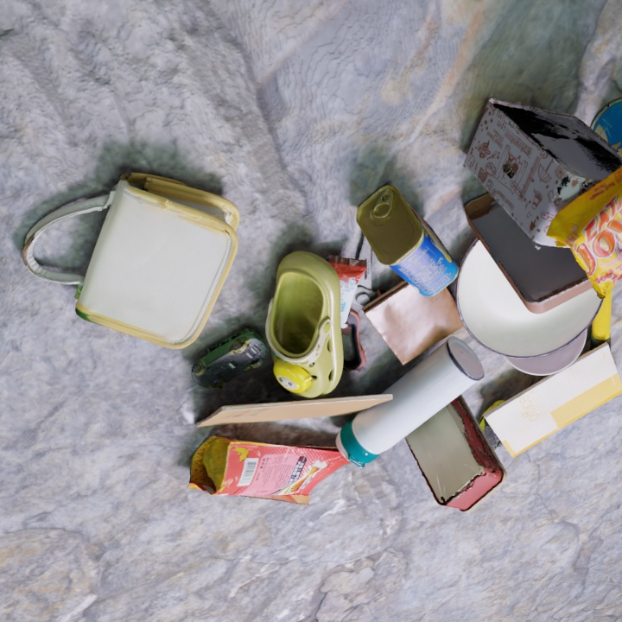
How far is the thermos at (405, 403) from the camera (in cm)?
104.2
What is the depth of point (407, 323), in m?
0.958
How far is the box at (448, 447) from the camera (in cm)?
106.8
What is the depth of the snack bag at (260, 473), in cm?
106.4
